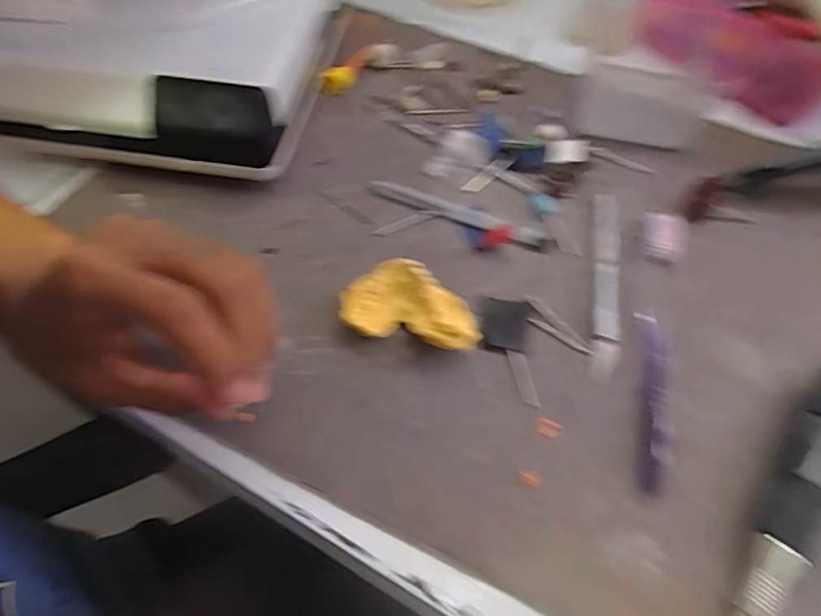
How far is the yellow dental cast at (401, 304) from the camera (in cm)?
29.6
